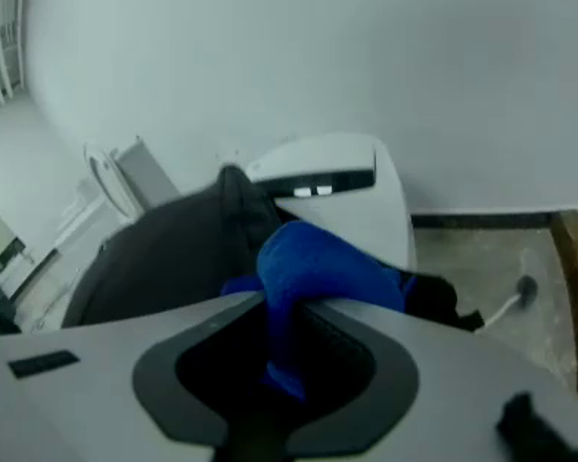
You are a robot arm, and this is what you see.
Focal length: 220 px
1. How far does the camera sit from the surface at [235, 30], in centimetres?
50.2 cm, roughly.
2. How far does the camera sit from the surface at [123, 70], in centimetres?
79.1 cm, roughly.
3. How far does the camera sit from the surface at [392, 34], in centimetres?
37.2 cm, roughly.
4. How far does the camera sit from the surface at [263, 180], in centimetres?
48.9 cm, roughly.
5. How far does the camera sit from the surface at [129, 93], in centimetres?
90.3 cm, roughly.
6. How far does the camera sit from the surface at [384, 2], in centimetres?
31.9 cm, roughly.
